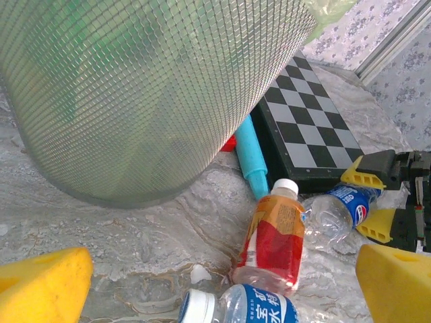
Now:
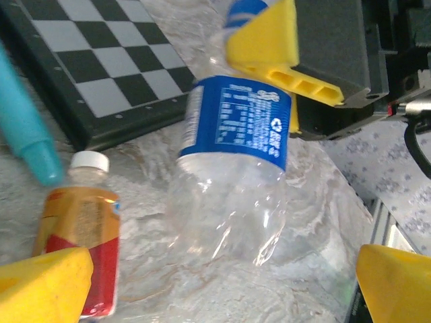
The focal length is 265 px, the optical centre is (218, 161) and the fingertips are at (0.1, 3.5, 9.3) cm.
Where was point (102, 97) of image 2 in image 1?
[299, 155]
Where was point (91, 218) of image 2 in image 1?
[287, 216]
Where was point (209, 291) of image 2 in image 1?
out of view
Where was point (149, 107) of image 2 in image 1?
[329, 170]
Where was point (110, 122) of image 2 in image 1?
[302, 172]
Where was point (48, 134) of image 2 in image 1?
[266, 167]
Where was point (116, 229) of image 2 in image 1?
[302, 231]
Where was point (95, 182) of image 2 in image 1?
[290, 197]
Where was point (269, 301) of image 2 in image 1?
out of view
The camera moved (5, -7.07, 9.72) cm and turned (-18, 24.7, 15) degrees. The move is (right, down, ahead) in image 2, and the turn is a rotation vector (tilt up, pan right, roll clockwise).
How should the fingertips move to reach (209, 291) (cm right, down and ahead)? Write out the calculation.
Same point in image 1: out of view, so can't triangulate
Estimated depth ~ 28.0 cm
Right of the camera = (x - centre x) * depth / focal length = (209 - 218) * 28.0 / 265 = -1.0 cm
Down from the camera = (y - centre y) * depth / focal length = (291 - 161) * 28.0 / 265 = 13.7 cm
Offset = (right, down, depth) - fingertips = (-1.0, 13.7, 28.0) - (0.1, 3.5, 9.3) = (-1.1, 10.2, 18.7) cm
Is that point where the fingertips would close? no
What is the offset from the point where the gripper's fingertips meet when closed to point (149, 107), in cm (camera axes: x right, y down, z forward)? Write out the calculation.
Same point in image 1: (329, 170)
Lens distortion: small
Corrected for the turn = (329, 170) rotated by (18, -24.7, -15) degrees = (199, 73)
Disparity in x = 199 - 149 = 50 px
Pixels from centre = 199 - 218 = -19 px
Depth = (focal length * move right - pixels from centre * move ahead) / disparity = (265 * 5 - (-19) * 9.72) / 50 = (1325 - (-184.68)) / 50 = 1509.68 / 50 = 30.2 cm
Right of the camera = (x - centre x) * depth / focal length = (149 - 218) * 30.2 / 265 = -7.9 cm
Down from the camera = (y - centre y) * depth / focal length = (107 - 161) * 30.2 / 265 = -6.2 cm
Offset = (right, down, depth) - fingertips = (-7.9, -6.2, 30.2) - (0.1, 3.5, 9.3) = (-8.0, -9.7, 20.9) cm
Is that point where the fingertips would close? no
